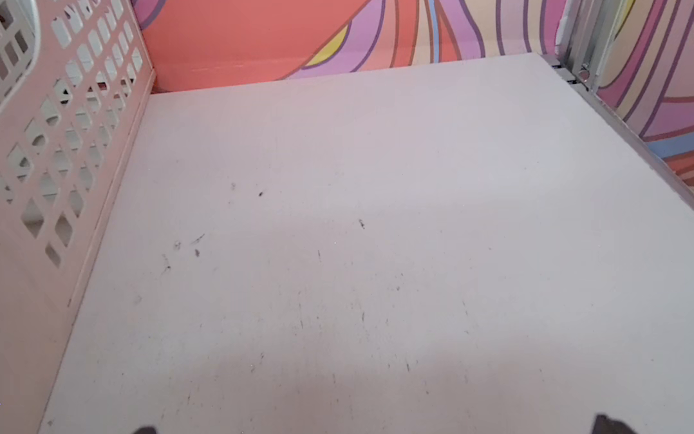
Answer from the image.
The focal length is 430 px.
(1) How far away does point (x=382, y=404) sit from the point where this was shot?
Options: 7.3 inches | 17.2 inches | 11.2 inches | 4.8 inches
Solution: 7.3 inches
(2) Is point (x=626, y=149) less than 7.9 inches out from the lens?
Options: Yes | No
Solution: No
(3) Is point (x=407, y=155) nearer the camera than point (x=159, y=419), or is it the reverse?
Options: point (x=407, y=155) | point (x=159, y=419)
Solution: point (x=159, y=419)
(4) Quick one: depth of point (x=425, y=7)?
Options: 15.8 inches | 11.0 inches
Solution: 15.8 inches
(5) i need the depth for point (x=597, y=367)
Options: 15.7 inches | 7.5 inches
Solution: 7.5 inches
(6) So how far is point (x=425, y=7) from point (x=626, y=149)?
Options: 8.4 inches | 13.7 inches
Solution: 8.4 inches
